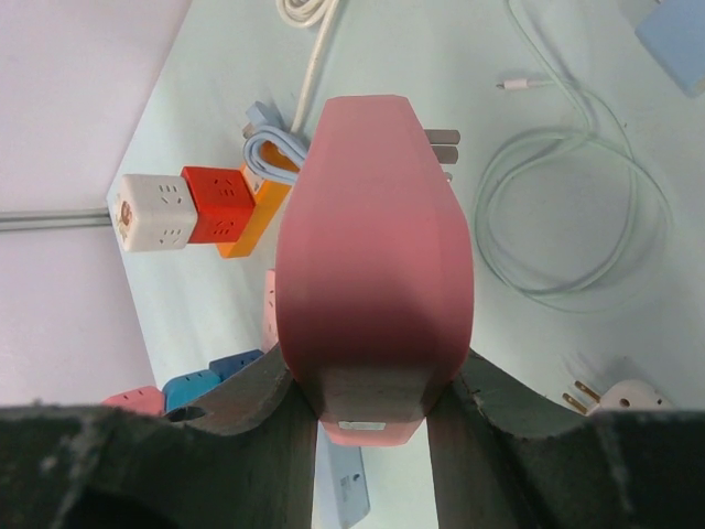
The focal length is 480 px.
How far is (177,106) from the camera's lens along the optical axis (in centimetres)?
68.2

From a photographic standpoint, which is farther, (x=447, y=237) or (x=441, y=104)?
(x=441, y=104)

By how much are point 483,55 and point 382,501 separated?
403 mm

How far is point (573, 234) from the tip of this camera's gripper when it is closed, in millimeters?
197

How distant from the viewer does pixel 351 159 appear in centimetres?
10.3

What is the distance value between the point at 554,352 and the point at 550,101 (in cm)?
16.2

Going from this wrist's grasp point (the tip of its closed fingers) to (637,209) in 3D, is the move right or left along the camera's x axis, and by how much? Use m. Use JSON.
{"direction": "right", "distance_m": 0.156}

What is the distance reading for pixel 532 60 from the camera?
0.973 feet

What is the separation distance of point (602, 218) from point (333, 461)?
1.032ft

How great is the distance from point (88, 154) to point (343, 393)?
89.3 cm

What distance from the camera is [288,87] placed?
0.490 meters

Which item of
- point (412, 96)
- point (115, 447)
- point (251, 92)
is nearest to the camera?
point (115, 447)

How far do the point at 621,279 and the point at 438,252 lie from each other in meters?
0.238

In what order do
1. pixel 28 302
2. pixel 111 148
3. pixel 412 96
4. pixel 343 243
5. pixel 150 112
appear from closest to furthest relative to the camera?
pixel 343 243, pixel 412 96, pixel 150 112, pixel 111 148, pixel 28 302

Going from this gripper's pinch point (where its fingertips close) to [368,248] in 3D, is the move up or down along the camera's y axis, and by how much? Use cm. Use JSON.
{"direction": "up", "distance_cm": 2.1}

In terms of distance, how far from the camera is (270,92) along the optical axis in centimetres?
51.3

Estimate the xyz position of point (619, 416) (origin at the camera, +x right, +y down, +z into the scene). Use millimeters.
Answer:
(21, 12, 36)

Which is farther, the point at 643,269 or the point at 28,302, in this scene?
the point at 28,302

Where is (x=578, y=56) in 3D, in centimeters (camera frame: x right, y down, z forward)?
(13.5, -12.4, 27.5)

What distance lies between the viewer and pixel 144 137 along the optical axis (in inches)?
31.04

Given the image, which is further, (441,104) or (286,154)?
(286,154)

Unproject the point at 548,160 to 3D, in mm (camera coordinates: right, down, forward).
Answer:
(125, -67, 297)

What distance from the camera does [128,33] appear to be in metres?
0.636

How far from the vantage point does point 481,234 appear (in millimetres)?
340

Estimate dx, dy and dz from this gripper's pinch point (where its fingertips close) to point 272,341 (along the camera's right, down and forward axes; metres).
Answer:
(-0.094, 0.067, 0.379)

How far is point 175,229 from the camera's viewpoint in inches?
18.16
